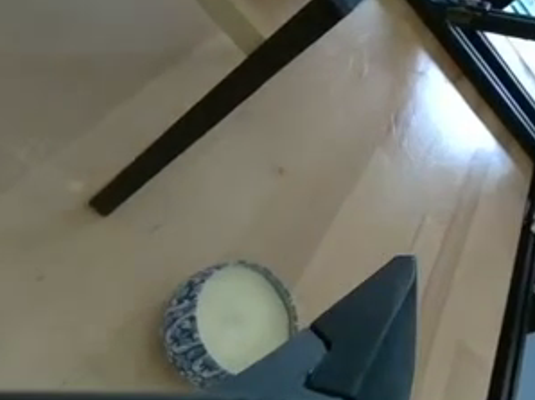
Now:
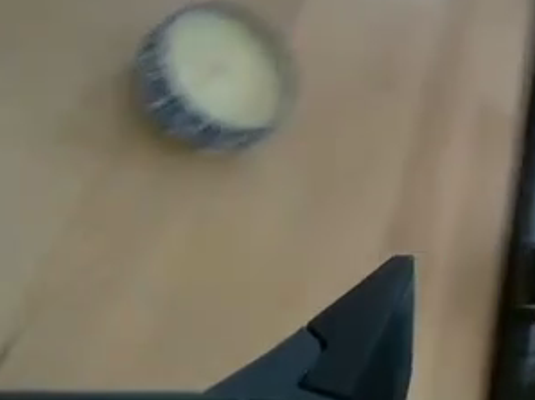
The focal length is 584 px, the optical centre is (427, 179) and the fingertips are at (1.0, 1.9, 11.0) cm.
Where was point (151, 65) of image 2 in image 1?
[185, 314]
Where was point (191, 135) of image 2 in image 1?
[202, 378]
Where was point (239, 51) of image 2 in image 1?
[259, 303]
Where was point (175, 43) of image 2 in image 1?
[207, 297]
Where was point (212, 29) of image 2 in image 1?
[240, 283]
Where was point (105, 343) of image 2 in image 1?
out of view
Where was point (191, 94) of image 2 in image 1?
[209, 342]
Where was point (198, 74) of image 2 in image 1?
[220, 324]
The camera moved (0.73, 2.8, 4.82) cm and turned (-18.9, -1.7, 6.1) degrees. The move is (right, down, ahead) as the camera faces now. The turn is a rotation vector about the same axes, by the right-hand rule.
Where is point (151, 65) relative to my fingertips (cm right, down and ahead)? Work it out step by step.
Same point in image 1: (185, 314)
Lens distortion: small
Without the rotation = (185, 314) rotated by (18.9, 1.7, -6.1) degrees = (216, 142)
Disparity in y = 142 - 65 = 77 px
Pixels from centre = 142 - 179 = -37 px
Depth = (focal length × move down - pixels from centre × move ahead) / disparity = (584 × 2.8 - (-37) × 4.82) / 77 = (1635.2 - (-178.34)) / 77 = 1813.54 / 77 = 23.6 cm
Right of the camera = (x - centre x) × depth / focal length = (151 - 427) × 23.6 / 584 = -11.2 cm
Down from the camera = (y - centre y) × depth / focal length = (65 - 179) × 23.6 / 584 = -4.6 cm
From the fingertips = (right, down, depth) - fingertips = (-11.2, -4.6, 23.6) - (1.0, 1.9, 11.0) = (-12.2, -6.5, 12.6) cm
Is that point where the fingertips would close? no
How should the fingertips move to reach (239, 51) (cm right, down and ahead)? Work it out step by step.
Same point in image 1: (259, 303)
Lens distortion: small
Without the rotation = (259, 303) rotated by (18.9, 1.7, -6.1) degrees = (284, 124)
Disparity in y = 124 - 51 = 73 px
Pixels from centre = 124 - 179 = -55 px
Depth = (focal length × move down - pixels from centre × move ahead) / disparity = (584 × 2.8 - (-55) × 4.82) / 73 = (1635.2 - (-265.1)) / 73 = 1900.3 / 73 = 26.0 cm
Right of the camera = (x - centre x) × depth / focal length = (239 - 427) × 26.0 / 584 = -8.4 cm
Down from the camera = (y - centre y) × depth / focal length = (51 - 179) × 26.0 / 584 = -5.7 cm
From the fingertips = (right, down, depth) - fingertips = (-8.4, -5.7, 26.0) - (1.0, 1.9, 11.0) = (-9.4, -7.6, 15.0) cm
Is that point where the fingertips would close? no
